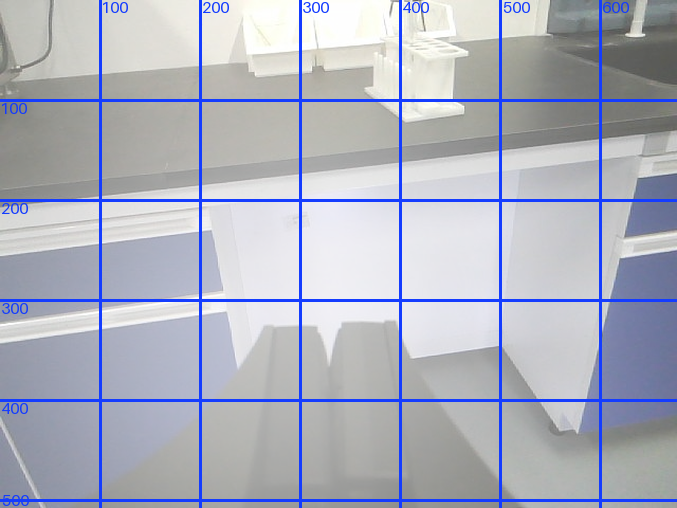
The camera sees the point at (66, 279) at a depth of 30.2 in.
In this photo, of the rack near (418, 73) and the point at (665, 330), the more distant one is the point at (665, 330).
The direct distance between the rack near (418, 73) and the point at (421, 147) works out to 6.3 in.
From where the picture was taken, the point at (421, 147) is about 28.9 in away.
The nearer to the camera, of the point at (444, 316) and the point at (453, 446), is the point at (453, 446).
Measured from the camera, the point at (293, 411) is 3.5 in away.
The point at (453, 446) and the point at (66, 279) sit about 31.5 in from each other.
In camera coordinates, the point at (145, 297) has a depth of 31.5 in.
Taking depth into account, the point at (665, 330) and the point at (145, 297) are 37.0 in apart.
